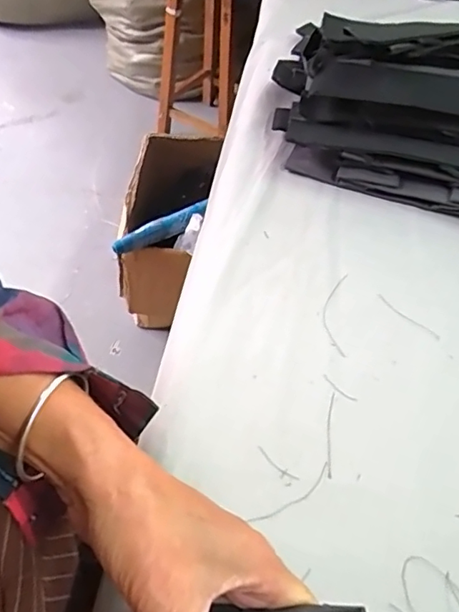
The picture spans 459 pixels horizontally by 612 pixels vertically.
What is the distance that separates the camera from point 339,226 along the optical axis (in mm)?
457

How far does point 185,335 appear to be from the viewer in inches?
15.11

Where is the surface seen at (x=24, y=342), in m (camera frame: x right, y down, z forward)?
(-0.101, 0.018, 0.263)

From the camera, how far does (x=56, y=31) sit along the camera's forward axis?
204.4 cm

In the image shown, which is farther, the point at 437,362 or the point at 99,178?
the point at 99,178

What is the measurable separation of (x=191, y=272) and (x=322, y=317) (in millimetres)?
106

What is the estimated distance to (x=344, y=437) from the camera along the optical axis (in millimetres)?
345

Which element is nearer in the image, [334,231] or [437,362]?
[437,362]

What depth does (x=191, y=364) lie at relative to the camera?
1.217ft

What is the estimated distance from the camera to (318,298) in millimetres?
408

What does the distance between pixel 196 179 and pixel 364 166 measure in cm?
97.1

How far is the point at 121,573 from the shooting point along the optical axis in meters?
0.213

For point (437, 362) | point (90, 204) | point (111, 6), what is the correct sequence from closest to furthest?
point (437, 362) < point (90, 204) < point (111, 6)

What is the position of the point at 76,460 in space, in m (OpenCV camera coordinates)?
(-0.067, 0.067, 0.234)

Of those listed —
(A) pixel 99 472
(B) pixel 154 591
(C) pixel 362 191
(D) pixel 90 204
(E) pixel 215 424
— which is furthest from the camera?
(D) pixel 90 204

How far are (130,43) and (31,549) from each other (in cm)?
181.1

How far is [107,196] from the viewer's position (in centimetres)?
152.4

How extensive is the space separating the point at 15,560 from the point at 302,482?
0.169 metres

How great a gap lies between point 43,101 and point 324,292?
1.714 m

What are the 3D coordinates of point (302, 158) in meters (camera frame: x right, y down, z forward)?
(0.068, -0.138, 0.500)

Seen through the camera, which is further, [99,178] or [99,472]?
[99,178]

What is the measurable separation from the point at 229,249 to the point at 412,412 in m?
0.184

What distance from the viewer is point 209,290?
40.4 centimetres
